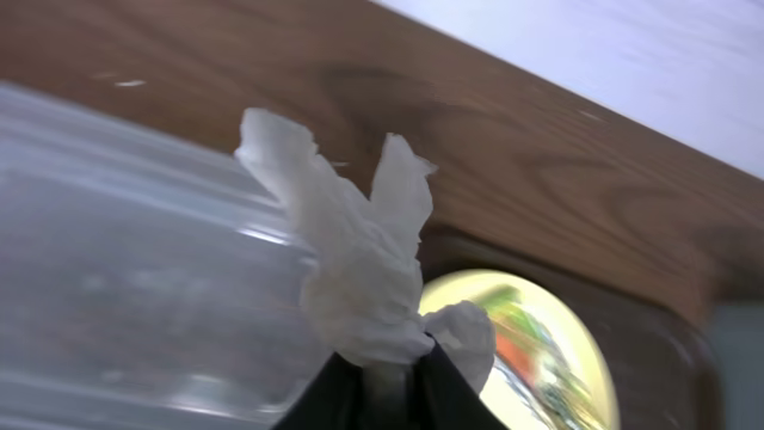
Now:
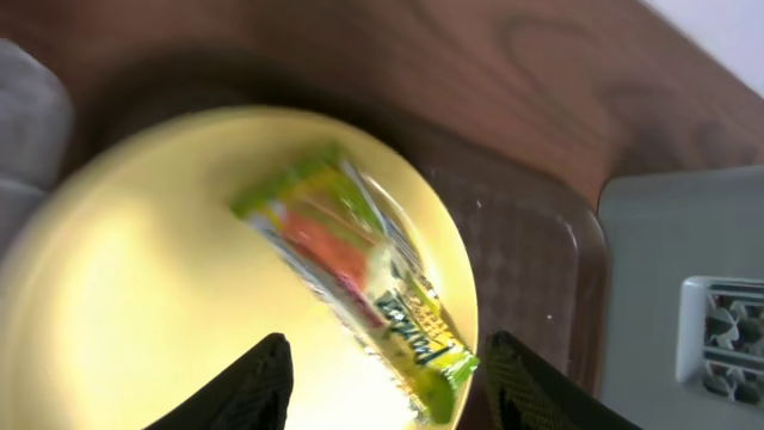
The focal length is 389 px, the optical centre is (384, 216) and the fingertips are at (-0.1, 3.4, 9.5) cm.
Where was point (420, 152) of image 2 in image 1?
[561, 290]
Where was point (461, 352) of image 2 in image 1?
out of view
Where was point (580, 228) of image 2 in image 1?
[691, 348]
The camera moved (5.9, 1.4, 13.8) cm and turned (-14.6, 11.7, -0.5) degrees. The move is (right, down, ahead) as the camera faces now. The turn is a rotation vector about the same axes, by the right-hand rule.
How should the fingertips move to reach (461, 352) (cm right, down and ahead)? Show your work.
In image 1: out of view, so can't triangulate
Depth by eye: about 18.4 cm
Right of the camera = (x - centre x) * depth / focal length = (461 - 384) * 18.4 / 389 = 3.6 cm
Down from the camera = (y - centre y) * depth / focal length = (352 - 216) * 18.4 / 389 = 6.4 cm
From the fingertips = (right, down, depth) - fingertips = (3.6, 6.4, 18.4) - (-0.1, 3.4, 9.5) = (3.7, 3.0, 8.9) cm
Between the fingers? no
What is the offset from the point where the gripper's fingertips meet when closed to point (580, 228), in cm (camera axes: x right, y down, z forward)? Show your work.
In image 1: (691, 348)
Lens distortion: small, but the point shifts too little to triangulate reliably
Depth by eye: about 25.6 cm
Right of the camera = (x - centre x) * depth / focal length = (580 - 384) * 25.6 / 389 = 12.9 cm
Down from the camera = (y - centre y) * depth / focal length = (228 - 216) * 25.6 / 389 = 0.8 cm
From the fingertips = (right, down, depth) - fingertips = (12.9, 0.8, 25.6) - (-0.1, 3.4, 9.5) = (13.0, -2.6, 16.1) cm
Between the fingers? no
